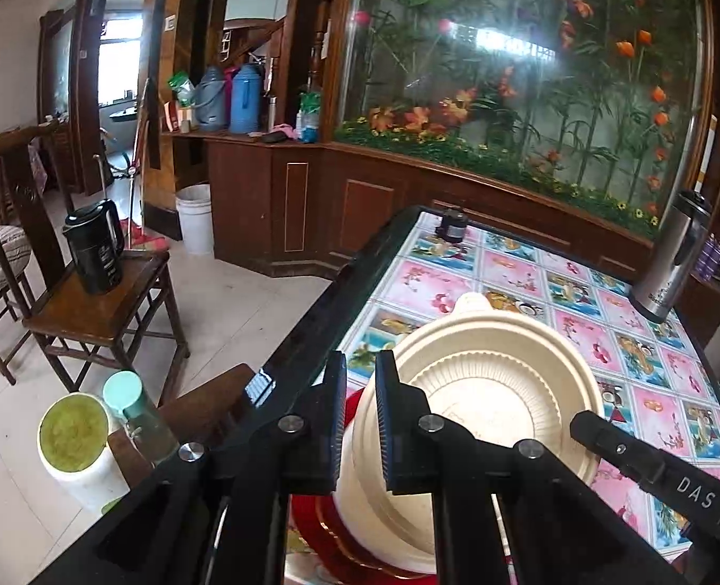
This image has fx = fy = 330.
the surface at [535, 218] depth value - 1271 mm
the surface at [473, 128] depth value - 1246 mm
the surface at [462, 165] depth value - 1321 mm
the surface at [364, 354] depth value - 389 mm
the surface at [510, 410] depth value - 187 mm
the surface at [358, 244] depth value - 1660 mm
